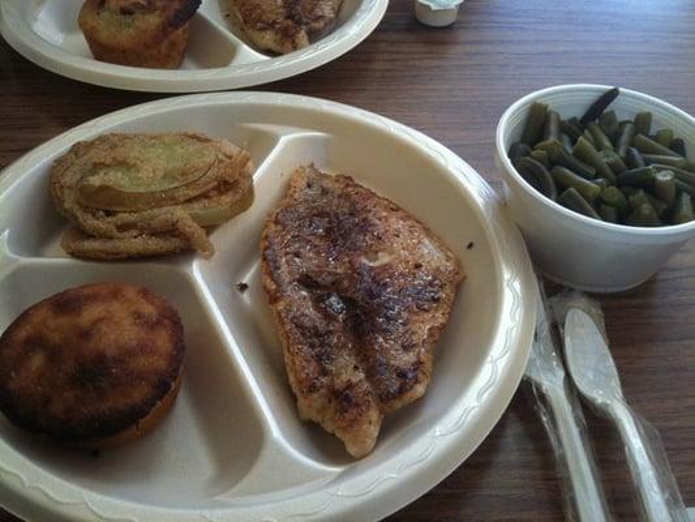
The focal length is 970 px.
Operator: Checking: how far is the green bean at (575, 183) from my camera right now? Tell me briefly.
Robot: 461 mm from the camera.
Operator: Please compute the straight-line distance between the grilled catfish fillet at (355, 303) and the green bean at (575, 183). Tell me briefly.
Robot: Just about 120 mm.
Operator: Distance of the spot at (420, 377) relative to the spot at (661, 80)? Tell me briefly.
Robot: 320 mm or so.
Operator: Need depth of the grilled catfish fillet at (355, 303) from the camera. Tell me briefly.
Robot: The grilled catfish fillet at (355, 303) sits about 451 mm away.
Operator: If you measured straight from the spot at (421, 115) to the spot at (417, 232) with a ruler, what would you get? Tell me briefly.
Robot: Straight line: 133 mm.
